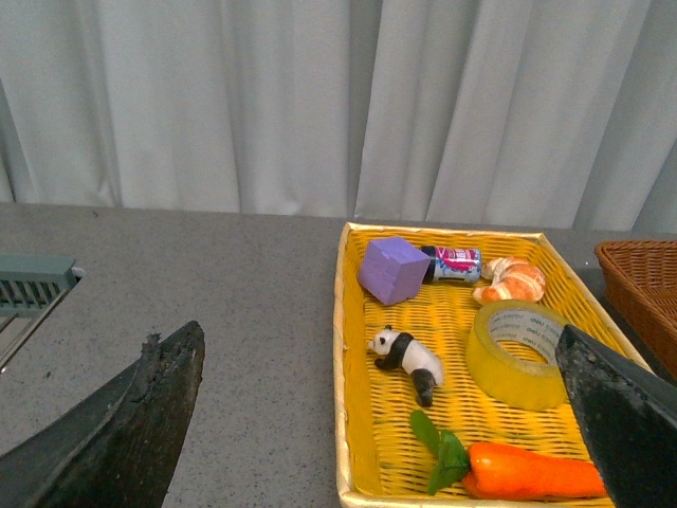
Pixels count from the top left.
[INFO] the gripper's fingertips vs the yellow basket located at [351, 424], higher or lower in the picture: higher
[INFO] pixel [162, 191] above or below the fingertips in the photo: above
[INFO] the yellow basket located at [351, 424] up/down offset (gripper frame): down: 20 cm
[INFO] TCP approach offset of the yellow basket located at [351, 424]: 14 cm
